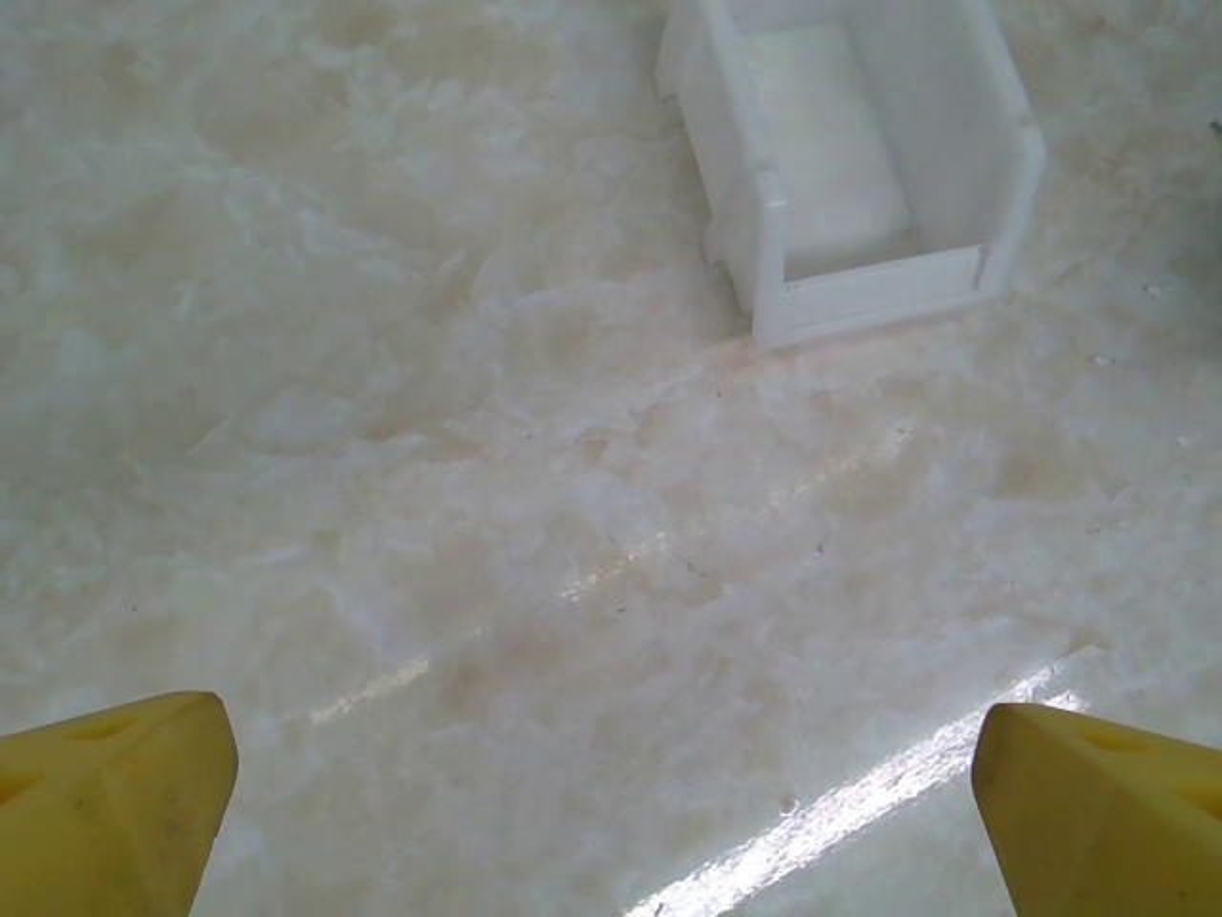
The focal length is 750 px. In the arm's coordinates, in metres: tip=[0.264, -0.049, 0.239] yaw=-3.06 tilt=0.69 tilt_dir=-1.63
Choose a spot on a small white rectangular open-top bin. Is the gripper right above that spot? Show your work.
Small white rectangular open-top bin: at (867, 142)
Where the gripper would land: (539, 666)
Offset right in the picture ≈ 0.157 m
Offset up in the picture ≈ 0.256 m
Picture right, in the arm's axes = (cos(yaw), sin(yaw)) = (cos(-3.06), sin(-3.06)) = (-0.997, -0.082)
Picture up, in the arm's axes = (-sin(yaw), cos(yaw)) = (0.082, -0.997)
Move = offset right · picture right + offset up · picture up = 0.157 · (-0.997, -0.082) + 0.256 · (0.082, -0.997) = (-0.136, -0.268) m
Goal = tip + move = (0.264, -0.049) + (-0.136, -0.268) = (0.128, -0.317) m
Length of the move = √((-0.136)² + (-0.268)²) = 0.301 m
Lined up (within 0.02 m)? 0.301 ≥ 0.02, so no
